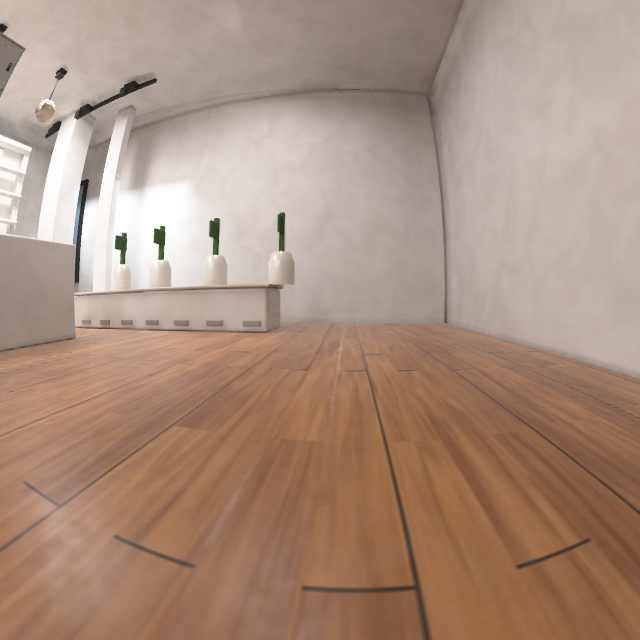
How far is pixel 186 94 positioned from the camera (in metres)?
3.26

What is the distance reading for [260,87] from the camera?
3.38 meters

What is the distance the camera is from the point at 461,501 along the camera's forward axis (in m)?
0.37

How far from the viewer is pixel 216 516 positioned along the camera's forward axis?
349mm

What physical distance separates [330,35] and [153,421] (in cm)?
406.4

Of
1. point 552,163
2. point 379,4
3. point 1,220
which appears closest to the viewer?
point 552,163

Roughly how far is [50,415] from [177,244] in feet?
12.63

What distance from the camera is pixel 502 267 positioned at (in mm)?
2142

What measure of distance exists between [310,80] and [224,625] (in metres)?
4.88

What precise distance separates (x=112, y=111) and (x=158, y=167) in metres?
1.44

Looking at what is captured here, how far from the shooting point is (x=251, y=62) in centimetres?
279.0

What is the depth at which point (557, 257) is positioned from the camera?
1388 millimetres

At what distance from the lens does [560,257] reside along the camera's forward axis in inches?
53.44

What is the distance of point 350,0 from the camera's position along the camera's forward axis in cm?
176.3

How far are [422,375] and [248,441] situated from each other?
0.80 meters

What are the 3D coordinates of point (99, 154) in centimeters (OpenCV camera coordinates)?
(-427.5, -320.8, 395.1)

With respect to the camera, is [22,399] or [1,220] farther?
[1,220]

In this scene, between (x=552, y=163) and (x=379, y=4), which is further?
(x=379, y=4)

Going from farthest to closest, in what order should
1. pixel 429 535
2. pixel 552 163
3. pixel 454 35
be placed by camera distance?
pixel 454 35
pixel 552 163
pixel 429 535

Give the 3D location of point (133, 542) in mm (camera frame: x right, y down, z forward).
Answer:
(-248, 296, 257)

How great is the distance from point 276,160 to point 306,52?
1618 millimetres

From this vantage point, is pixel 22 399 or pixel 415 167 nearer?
pixel 22 399

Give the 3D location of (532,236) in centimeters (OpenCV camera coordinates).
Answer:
(150.0, -58.9, 165.0)
